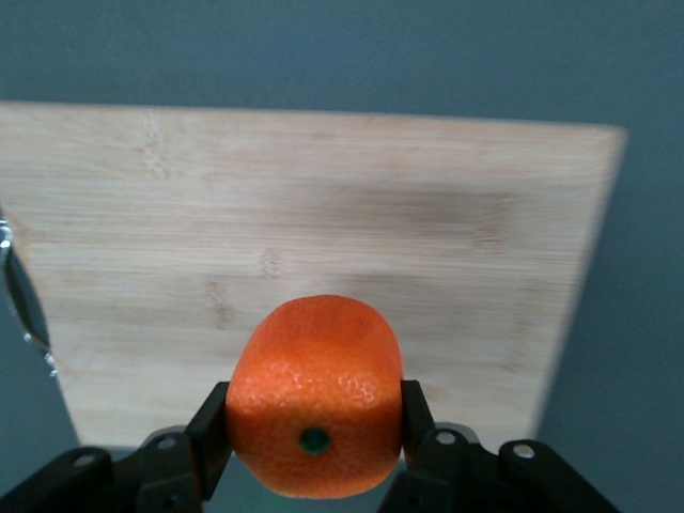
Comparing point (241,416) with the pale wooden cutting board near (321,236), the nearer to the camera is point (241,416).
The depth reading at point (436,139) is 21.0 cm.
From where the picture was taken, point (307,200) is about 22.4 cm away.
